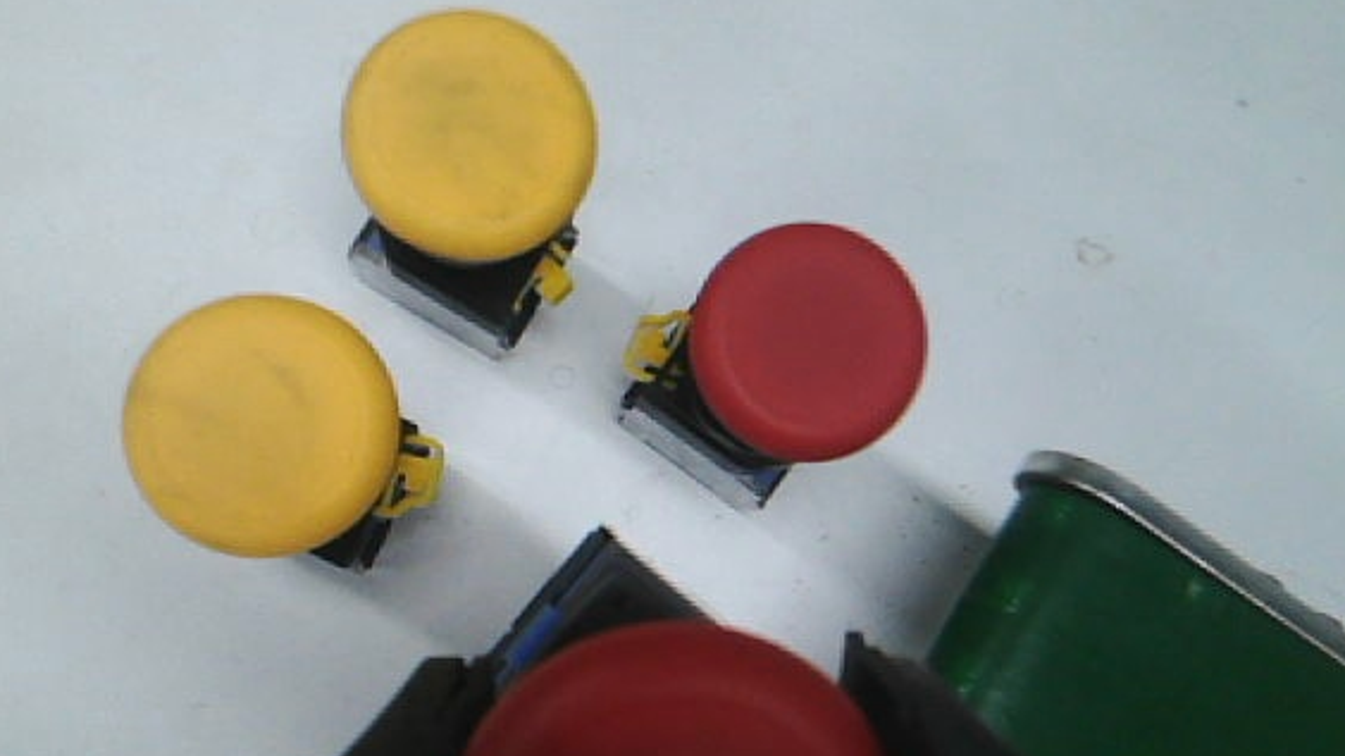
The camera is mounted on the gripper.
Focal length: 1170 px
Input: Shifting my gaze from the yellow button at [470, 115] to the red button at [809, 335] in this shot, do my eyes move right or left?
Output: Right.
Input: Sorting by position in the frame with the highest in the image listed first, which of the yellow button at [470, 115] or the red button at [809, 335] comes first?
Output: The yellow button.
Input: If the yellow button at [470, 115] is to end up where the red button at [809, 335] is now, must it go right or left in the camera view?
Output: Right.
